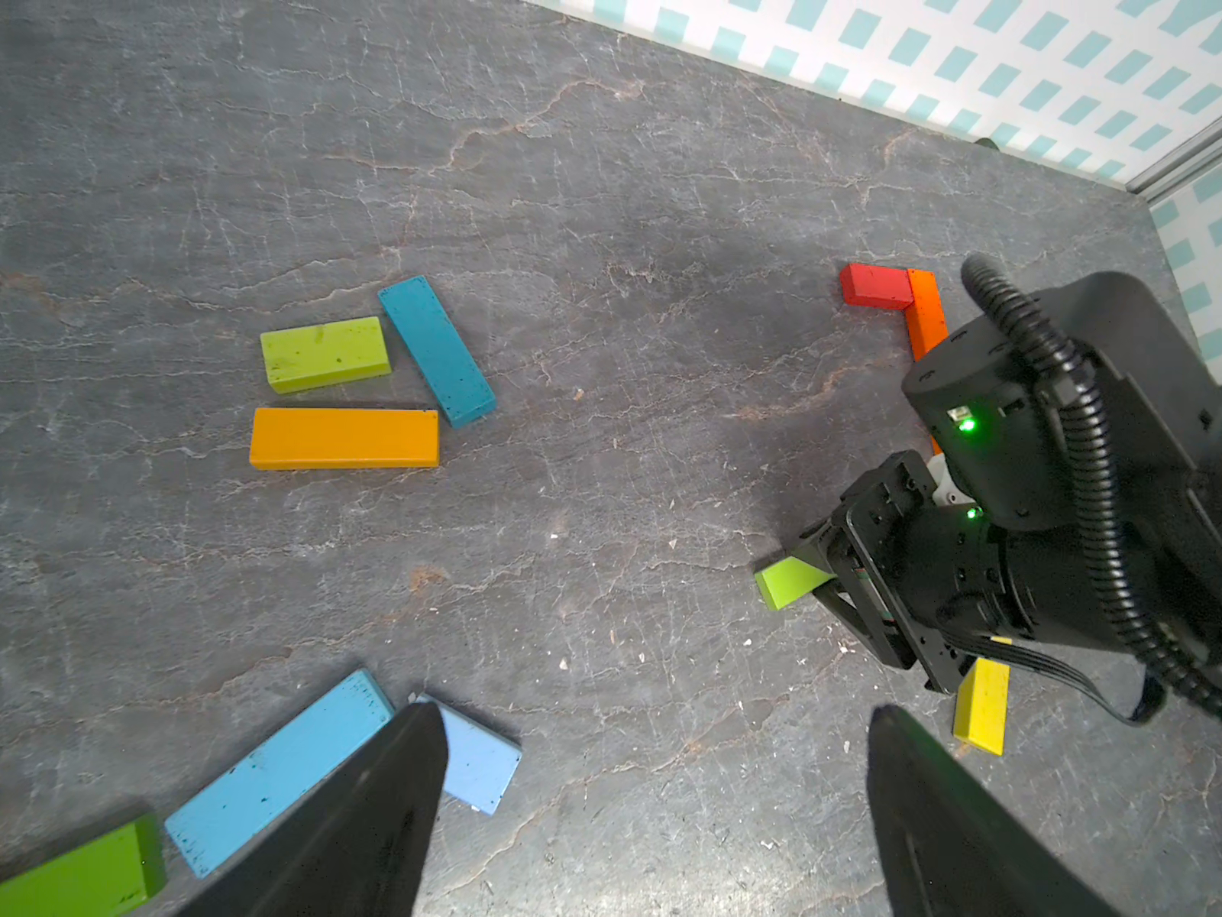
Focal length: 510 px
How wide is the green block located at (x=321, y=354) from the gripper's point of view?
3.3 centimeters.
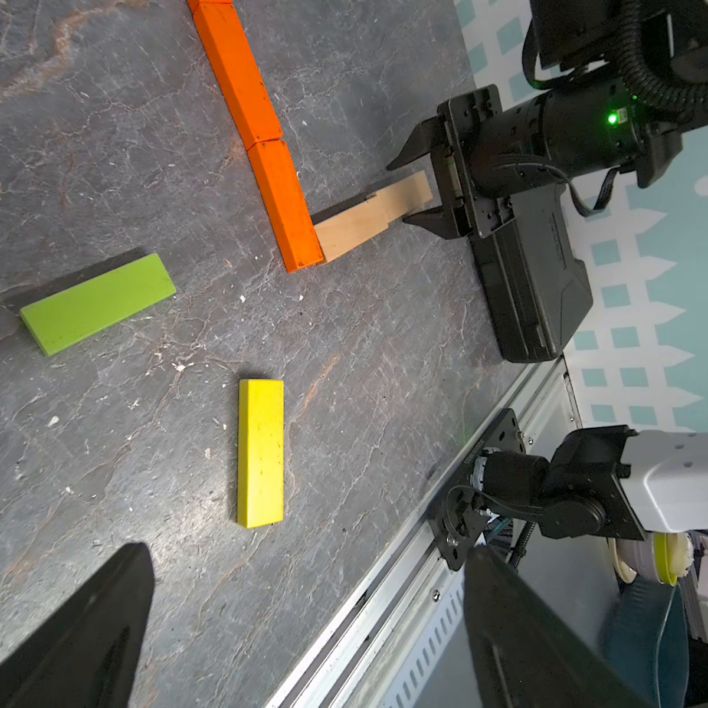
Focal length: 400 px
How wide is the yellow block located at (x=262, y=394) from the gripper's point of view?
3.1 centimeters.
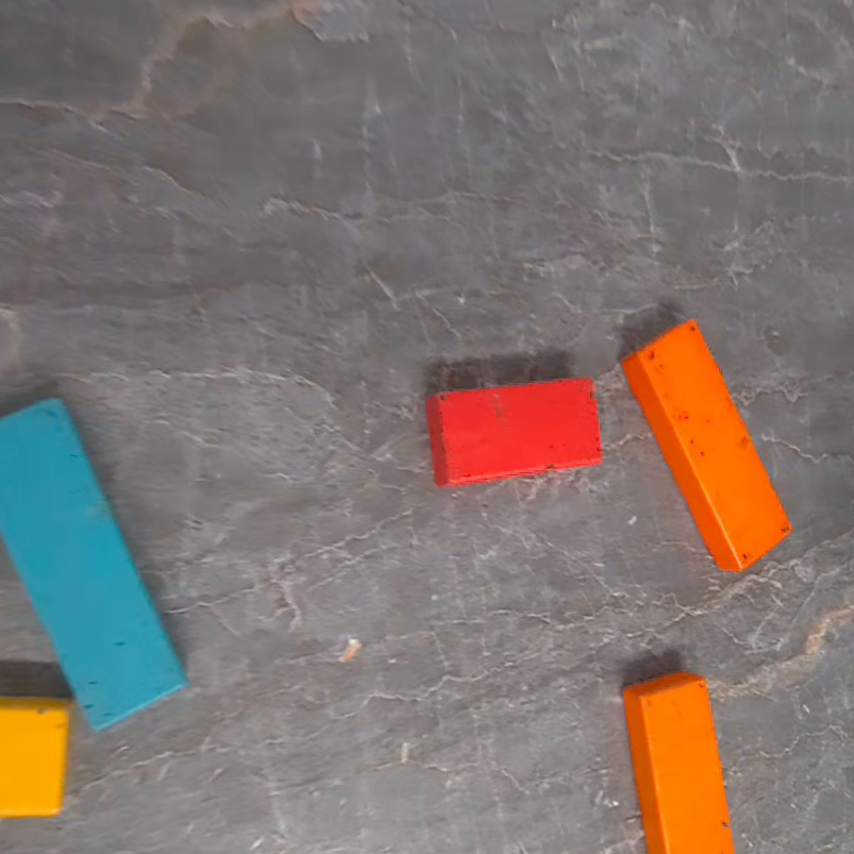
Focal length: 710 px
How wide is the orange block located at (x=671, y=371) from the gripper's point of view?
3.3 centimeters.
